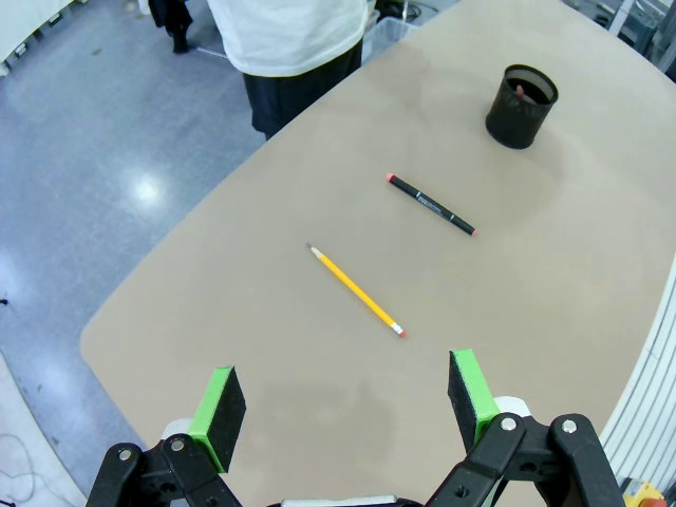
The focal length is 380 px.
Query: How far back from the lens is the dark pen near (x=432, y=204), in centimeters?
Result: 47.7
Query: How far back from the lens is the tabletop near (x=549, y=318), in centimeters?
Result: 42.7
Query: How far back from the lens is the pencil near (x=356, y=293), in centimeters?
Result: 44.3
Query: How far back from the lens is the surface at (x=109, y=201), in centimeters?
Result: 161.8
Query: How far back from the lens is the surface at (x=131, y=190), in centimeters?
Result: 163.0
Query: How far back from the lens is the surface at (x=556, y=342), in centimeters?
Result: 41.5
